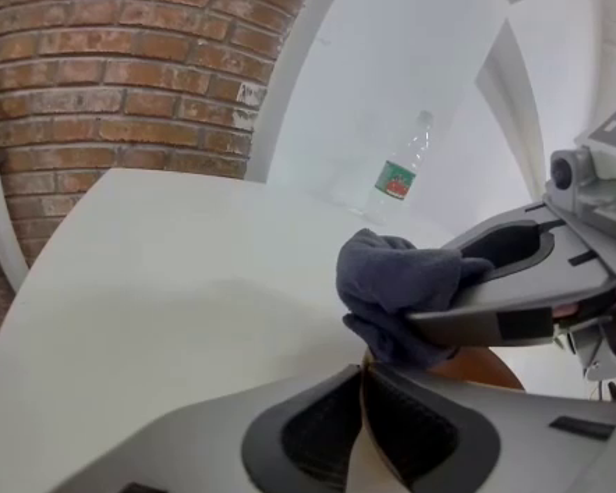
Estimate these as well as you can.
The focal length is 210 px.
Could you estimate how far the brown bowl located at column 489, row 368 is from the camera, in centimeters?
About 10.6 cm.

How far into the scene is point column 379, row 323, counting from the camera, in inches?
About 3.4 in.

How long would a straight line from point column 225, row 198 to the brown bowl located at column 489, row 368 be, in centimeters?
About 35.0 cm.

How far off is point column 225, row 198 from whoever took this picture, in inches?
About 11.4 in.

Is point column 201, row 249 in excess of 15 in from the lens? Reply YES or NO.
NO.

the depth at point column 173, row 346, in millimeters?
About 116 mm.

